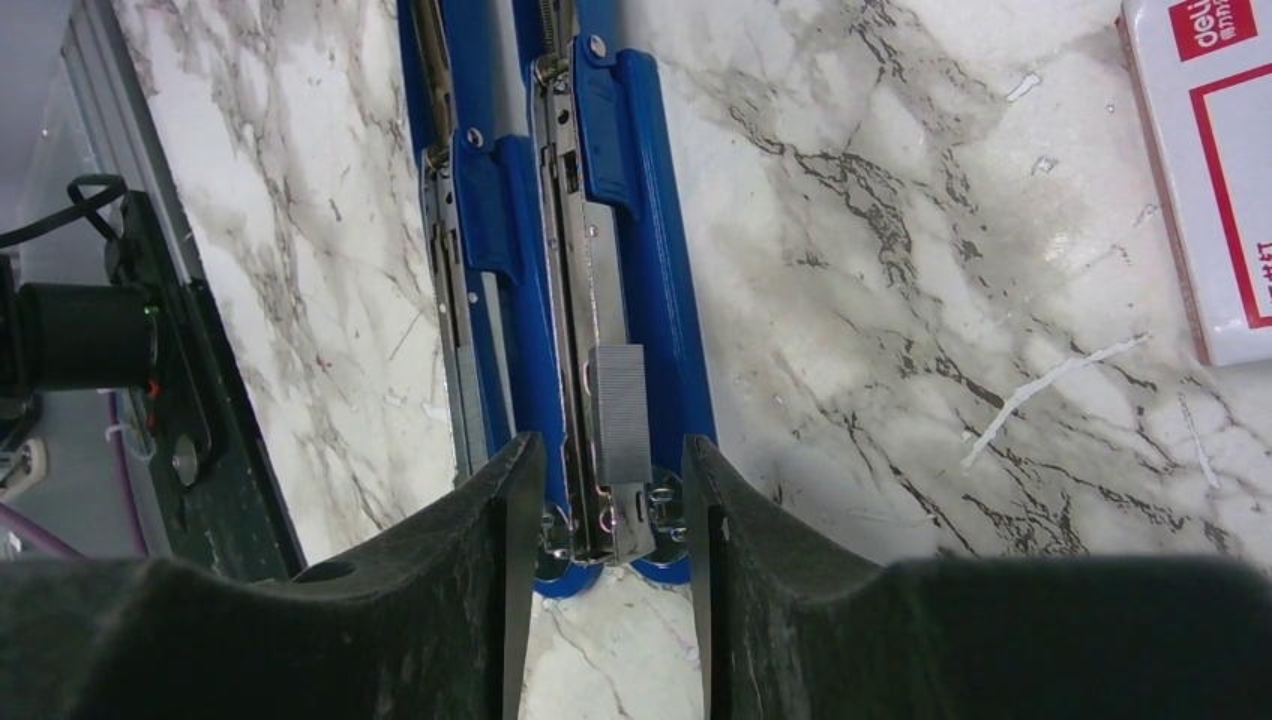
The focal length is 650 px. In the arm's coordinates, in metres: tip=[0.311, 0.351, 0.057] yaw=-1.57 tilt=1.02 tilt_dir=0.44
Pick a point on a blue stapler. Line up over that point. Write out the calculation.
Blue stapler: pixel (554, 225)
Where the gripper would land: (658, 439)
Error right in the picture ≈ -0.029 m
Error up in the picture ≈ 0.057 m
Picture right, in the arm's axes = (cos(yaw), sin(yaw)) = (cos(-1.57), sin(-1.57)) = (0.001, -1.000)
Picture up, in the arm's axes = (-sin(yaw), cos(yaw)) = (1.000, 0.001)
Move = error right × picture right + error up × picture up = -0.029 × (0.001, -1.000) + 0.057 × (1.000, 0.001) = (0.057, 0.029) m
Goal = tip + move = (0.311, 0.351) + (0.057, 0.029) = (0.368, 0.380) m
Length of the move = √(0.057² + 0.029²) = 0.064 m
Lined up before moving (within 0.02 m)? 0.064 ≥ 0.02, so no
